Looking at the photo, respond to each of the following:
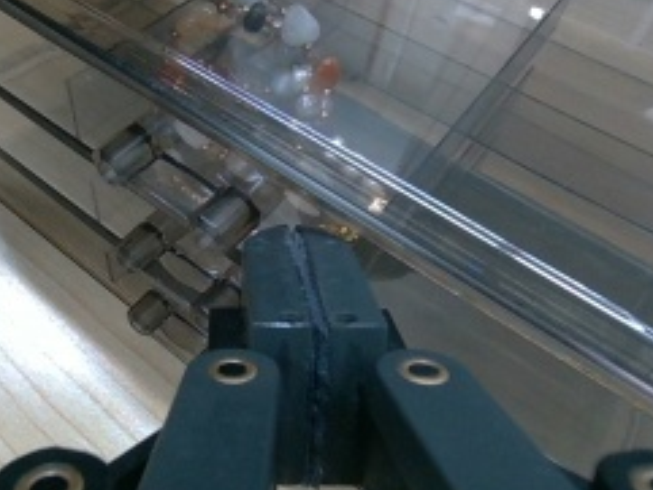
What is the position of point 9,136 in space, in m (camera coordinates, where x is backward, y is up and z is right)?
(-0.160, 0.032, -0.092)

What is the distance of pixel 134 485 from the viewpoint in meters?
0.06

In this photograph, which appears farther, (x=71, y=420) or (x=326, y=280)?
(x=71, y=420)

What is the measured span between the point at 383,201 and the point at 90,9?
7.3 centimetres

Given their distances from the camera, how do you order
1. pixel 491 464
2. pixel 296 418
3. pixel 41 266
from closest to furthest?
pixel 491 464, pixel 296 418, pixel 41 266

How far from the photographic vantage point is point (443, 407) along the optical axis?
6.6cm

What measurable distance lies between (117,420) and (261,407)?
0.12 m

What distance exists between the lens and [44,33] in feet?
0.36

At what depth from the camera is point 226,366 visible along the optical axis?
0.236ft

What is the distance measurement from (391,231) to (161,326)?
0.10 m

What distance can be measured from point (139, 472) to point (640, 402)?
0.217ft

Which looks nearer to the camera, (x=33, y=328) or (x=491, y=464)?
(x=491, y=464)

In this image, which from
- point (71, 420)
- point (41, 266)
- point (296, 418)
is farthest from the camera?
point (41, 266)

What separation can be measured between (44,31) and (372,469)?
0.10m

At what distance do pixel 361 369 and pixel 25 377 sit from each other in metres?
0.14

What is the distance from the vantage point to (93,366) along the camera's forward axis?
6.95 inches

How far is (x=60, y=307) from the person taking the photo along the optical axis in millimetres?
186

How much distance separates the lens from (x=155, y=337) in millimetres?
179

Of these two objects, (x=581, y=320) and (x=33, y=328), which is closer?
(x=581, y=320)

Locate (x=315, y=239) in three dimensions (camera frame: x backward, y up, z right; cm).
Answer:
(-9.6, 0.1, -0.2)

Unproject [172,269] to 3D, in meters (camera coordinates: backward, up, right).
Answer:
(-0.147, -0.006, -0.040)

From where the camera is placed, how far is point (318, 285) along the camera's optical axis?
8.3cm

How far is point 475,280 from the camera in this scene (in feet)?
0.28
